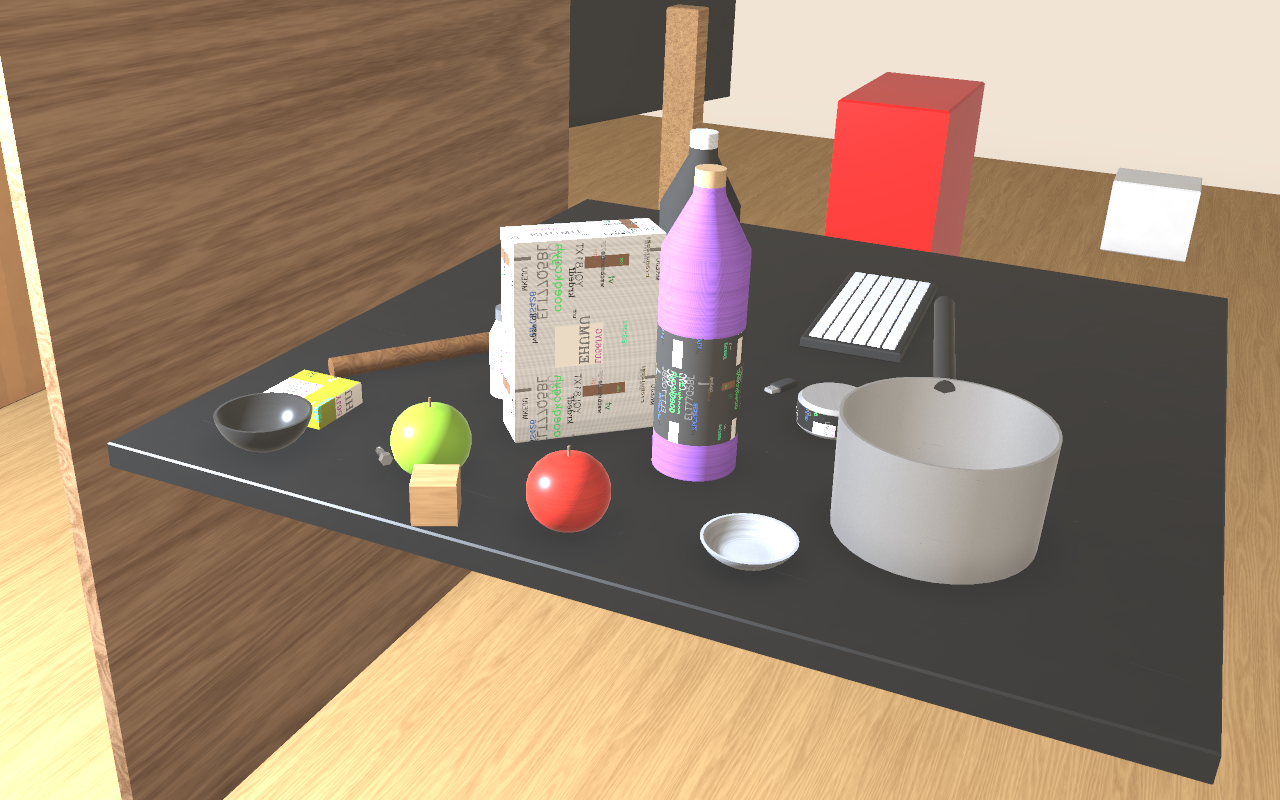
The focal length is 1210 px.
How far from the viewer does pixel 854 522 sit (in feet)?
3.62

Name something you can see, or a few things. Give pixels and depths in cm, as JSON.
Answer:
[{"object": "bowl", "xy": [749, 541], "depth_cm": 112.0}]

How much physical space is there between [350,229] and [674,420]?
0.66 meters

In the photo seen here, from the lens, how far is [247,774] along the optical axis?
167.9 centimetres

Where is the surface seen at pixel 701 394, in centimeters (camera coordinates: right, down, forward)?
(6.0, -0.5, 119.1)

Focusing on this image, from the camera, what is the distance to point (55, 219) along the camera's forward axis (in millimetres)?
1202

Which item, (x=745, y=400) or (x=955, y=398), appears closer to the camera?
(x=955, y=398)

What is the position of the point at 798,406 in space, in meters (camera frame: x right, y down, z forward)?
(0.176, 0.007, 1.350)

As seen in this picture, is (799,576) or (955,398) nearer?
(799,576)

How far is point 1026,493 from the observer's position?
1049mm

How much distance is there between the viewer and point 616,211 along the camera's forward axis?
213.2 centimetres

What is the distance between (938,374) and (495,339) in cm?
48.9

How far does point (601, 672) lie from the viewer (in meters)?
1.92

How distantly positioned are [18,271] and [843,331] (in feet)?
6.48

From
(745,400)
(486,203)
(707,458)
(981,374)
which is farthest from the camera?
(486,203)

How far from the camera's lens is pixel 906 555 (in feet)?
3.52

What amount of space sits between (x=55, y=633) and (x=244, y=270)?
865 millimetres

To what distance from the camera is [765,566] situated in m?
1.06
